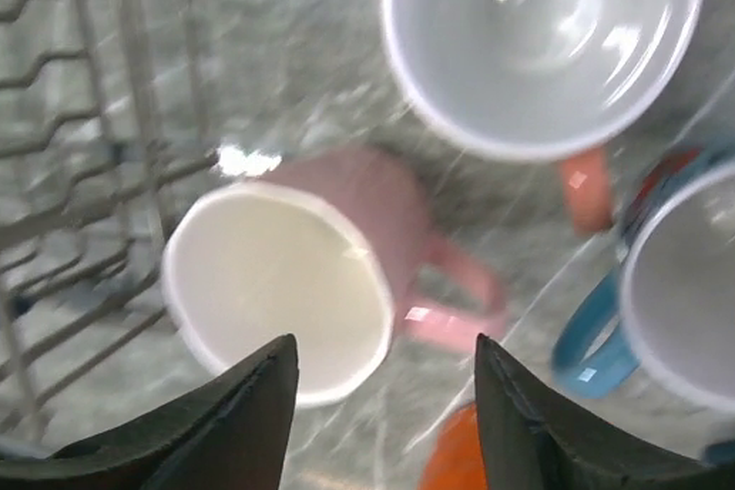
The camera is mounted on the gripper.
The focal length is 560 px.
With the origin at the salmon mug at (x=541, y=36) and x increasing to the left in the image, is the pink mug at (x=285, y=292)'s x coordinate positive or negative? positive
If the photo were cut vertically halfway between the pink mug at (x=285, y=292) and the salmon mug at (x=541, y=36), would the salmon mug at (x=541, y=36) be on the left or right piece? right
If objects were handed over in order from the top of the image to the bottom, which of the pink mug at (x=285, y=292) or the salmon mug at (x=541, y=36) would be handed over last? the pink mug
